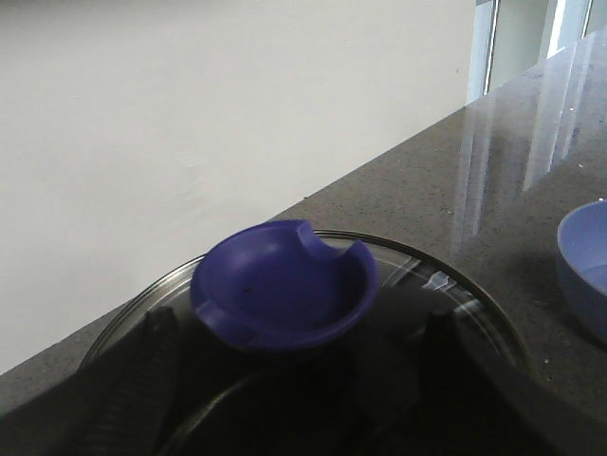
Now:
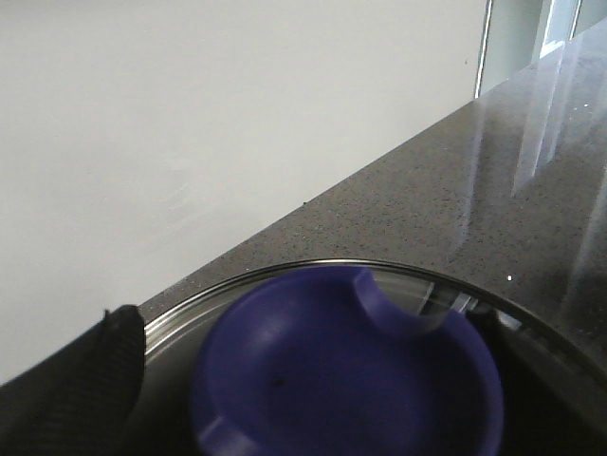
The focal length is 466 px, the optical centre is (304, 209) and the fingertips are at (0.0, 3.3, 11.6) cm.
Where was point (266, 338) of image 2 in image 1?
[239, 263]
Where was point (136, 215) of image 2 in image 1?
[154, 204]
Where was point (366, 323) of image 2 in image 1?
[305, 254]
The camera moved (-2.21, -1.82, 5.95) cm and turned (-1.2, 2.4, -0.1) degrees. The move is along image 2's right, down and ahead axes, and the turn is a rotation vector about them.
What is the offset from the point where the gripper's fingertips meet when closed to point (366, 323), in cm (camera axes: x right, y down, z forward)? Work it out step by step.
In image 1: (305, 254)
Lens distortion: small
Corrected for the turn = (305, 254) rotated by (1.2, -2.4, 0.1) degrees = (285, 244)
Disparity in x = 285 - 366 = -81 px
Pixels from centre = 285 - 304 = -19 px
Depth = (focal length * move right - pixels from centre * move ahead) / disparity = (466 * (-2.21) - (-19) * 5.95) / (-81) = (-1029.86 - (-113.05)) / (-81) = -916.81 / (-81) = 11.3 cm
Right of the camera = (x - centre x) * depth / focal length = (366 - 304) * 11.3 / 466 = 1.5 cm
Down from the camera = (y - centre y) * depth / focal length = (323 - 209) * 11.3 / 466 = 2.8 cm
Offset = (right, down, depth) - fingertips = (1.5, 2.8, 11.3) - (0.0, 3.3, 11.6) = (1.5, -0.5, -0.3) cm
Between the fingers? yes
